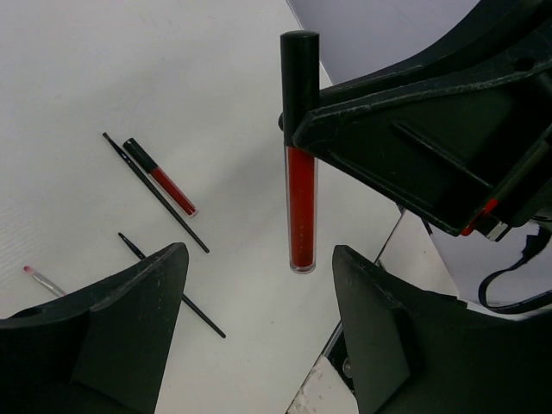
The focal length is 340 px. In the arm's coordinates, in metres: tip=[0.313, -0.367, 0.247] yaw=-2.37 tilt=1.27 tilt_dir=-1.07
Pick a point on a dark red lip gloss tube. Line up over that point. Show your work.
Dark red lip gloss tube: at (131, 146)
Spot straight below the gripper: (111, 281)
Gap right in the image: about -0.003 m
Gap up in the image: about 0.131 m
Image right, in the arm's axes = (cos(yaw), sin(yaw)) = (cos(-2.37), sin(-2.37)) = (-0.717, -0.697)
Image up, in the arm's axes = (-sin(yaw), cos(yaw)) = (0.697, -0.717)
Move = gap right * image right + gap up * image up = -0.003 * (-0.717, -0.697) + 0.131 * (0.697, -0.717) = (0.093, -0.092) m
New position = tip + move = (0.313, -0.367) + (0.093, -0.092) = (0.406, -0.459) m
Distance to move = sqrt(0.093^2 + (-0.092)^2) = 0.131 m
Lined up before moving (within 0.02 m)? 0.131 >= 0.02, so no
